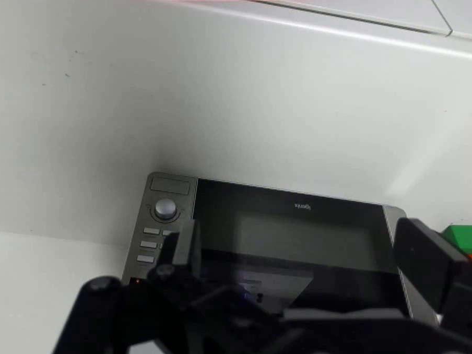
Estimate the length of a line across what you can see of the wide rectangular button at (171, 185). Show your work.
Actual span ≈ 5.9 cm
Edges: (151, 183), (188, 188)
Span in the image = √((188 - 151)² + (188 - 183)²) = 37 px
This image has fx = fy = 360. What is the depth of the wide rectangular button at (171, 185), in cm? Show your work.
Depth = focal length × actual span / span in the image = 360 × 5.9 / 37 = 57.4 cm
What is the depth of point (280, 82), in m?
0.444
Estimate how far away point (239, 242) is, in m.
0.523
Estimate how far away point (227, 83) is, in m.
0.450
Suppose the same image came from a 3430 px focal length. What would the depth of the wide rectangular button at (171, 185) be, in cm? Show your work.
Depth = focal length × actual span / span in the image = 3430 × 5.9 / 37 = 546.9 cm
